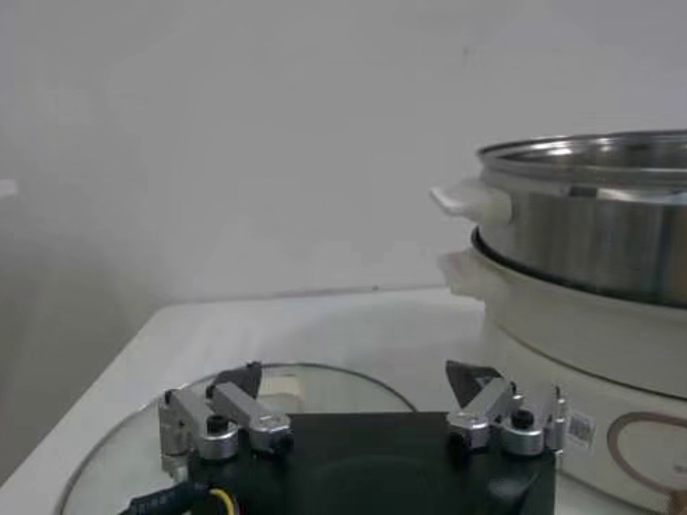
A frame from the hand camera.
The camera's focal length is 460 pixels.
Q: If you stretched a string from the cover @ (123, 456) straight to the steamer @ (635, 210), how long would it be, in mm? Answer in JSON.
A: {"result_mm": 406}
Q: Which is nearer to us in this shot, the steamer @ (635, 210) or the point at (434, 295)? Answer in JSON.
A: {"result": "steamer @ (635, 210)"}
Q: Tell me the distance from the camera to the point at (458, 149). Give it in mm. Answer in JSON.
A: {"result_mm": 658}
Q: Need depth of the point at (170, 344) from the camera. Give it in mm. Answer in JSON.
A: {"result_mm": 579}
Q: What is the depth value of the cover @ (123, 456), in mm? Answer in JSON.
A: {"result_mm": 371}
Q: does the camera sit more than 1000 mm from the point at (30, 72)
Answer in JSON.
A: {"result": false}
Q: What depth does the camera see the point at (312, 27) at, in mm? Answer in JSON.
A: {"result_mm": 606}
